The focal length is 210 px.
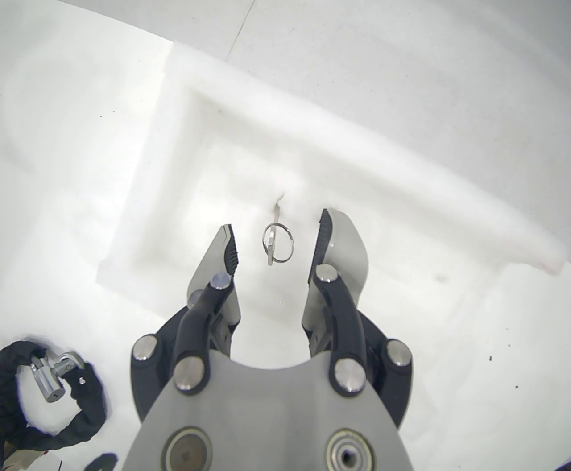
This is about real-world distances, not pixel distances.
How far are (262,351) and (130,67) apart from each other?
0.861 ft

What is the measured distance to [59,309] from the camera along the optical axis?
21.2 centimetres

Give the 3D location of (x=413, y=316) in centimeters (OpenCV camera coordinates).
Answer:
(10.2, 7.1, 15.8)

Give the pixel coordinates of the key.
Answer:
[271, 253]

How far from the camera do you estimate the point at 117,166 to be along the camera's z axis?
176 mm

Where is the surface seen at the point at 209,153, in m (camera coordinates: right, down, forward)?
(-0.048, -0.048, 0.146)

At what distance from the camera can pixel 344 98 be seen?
0.15 metres

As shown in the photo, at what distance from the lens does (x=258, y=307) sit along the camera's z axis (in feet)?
0.58

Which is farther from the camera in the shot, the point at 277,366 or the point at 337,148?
the point at 277,366

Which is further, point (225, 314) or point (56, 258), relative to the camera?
point (56, 258)

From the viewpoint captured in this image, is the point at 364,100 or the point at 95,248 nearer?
the point at 364,100

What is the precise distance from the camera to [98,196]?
183 millimetres

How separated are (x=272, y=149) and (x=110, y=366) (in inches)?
11.10

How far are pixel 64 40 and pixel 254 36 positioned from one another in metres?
0.16

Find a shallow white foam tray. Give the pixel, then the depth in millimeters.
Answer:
(178, 92), 158 millimeters

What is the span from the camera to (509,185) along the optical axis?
147 millimetres

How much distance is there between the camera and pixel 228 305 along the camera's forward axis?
0.08 m

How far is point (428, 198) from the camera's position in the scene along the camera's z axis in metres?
0.14
